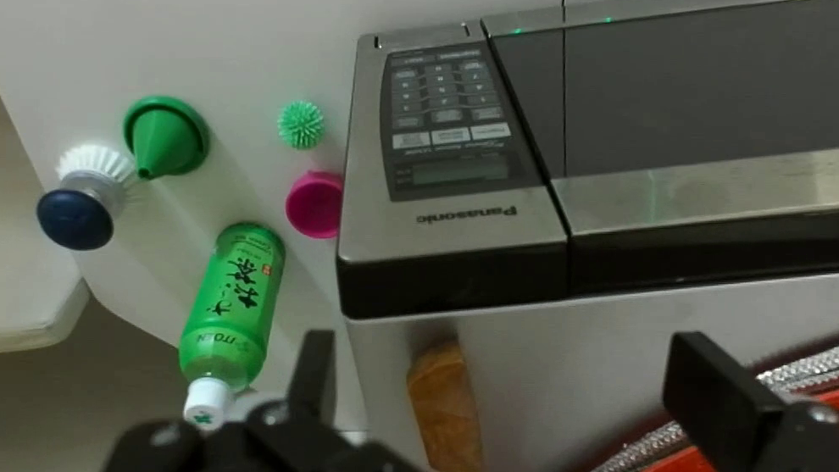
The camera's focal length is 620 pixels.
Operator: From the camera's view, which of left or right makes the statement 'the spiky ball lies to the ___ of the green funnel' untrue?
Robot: left
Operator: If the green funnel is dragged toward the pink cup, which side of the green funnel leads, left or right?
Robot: right
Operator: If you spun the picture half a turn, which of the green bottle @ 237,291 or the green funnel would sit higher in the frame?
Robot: the green bottle
